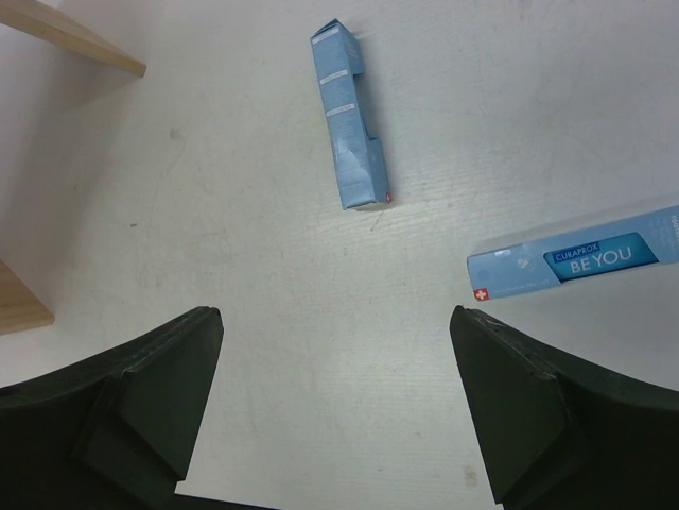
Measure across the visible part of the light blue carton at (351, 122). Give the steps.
Physical span ≈ 16.6 cm
Edge pixels: (332, 21), (367, 208)
Apparent span = √((367 − 332)² + (208 − 21)²) = 190 px
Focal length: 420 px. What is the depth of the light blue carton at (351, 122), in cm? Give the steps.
Distance = focal length × physical span ÷ apparent span = 420 × 16.6 ÷ 190 = 36.7 cm
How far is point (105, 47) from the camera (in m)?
0.465
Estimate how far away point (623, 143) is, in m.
0.309
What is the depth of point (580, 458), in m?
0.069
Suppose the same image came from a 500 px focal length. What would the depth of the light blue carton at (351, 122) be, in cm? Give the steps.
Distance = focal length × physical span ÷ apparent span = 500 × 16.6 ÷ 190 = 43.7 cm
